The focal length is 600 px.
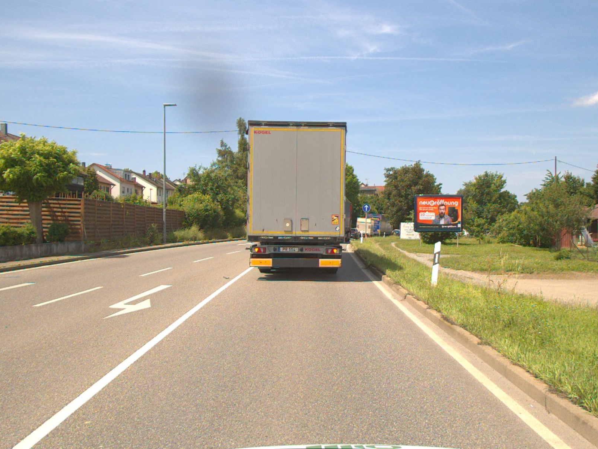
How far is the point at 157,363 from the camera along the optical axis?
6.59 m

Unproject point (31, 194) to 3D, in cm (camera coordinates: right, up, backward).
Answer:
(-1012, 109, -2329)

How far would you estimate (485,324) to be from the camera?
7749 mm

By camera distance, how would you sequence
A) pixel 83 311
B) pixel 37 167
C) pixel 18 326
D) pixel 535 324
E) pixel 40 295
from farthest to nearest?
pixel 37 167
pixel 40 295
pixel 83 311
pixel 18 326
pixel 535 324

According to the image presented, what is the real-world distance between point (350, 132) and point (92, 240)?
1559 cm

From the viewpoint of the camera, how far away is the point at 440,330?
8.72m

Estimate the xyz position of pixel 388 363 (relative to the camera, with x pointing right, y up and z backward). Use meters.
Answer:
(0.98, -1.44, -6.57)

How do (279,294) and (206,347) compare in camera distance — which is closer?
(206,347)

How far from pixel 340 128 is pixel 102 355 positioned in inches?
386

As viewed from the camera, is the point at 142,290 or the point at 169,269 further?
the point at 169,269

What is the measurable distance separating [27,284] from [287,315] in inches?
295

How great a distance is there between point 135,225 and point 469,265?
17.4 m

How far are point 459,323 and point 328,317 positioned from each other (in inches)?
87.1

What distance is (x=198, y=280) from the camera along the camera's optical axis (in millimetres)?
15507

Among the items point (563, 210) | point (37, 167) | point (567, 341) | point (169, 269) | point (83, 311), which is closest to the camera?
point (567, 341)

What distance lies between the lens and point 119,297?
11.9 meters

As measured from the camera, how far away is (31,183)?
2285 cm

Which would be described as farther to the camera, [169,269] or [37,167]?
[37,167]

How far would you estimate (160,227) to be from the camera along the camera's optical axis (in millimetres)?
37594

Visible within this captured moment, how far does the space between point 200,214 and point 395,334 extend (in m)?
37.4

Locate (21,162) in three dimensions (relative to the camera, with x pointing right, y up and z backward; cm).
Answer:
(-1014, 216, -2246)

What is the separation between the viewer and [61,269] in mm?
18158

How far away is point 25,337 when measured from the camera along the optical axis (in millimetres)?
7957
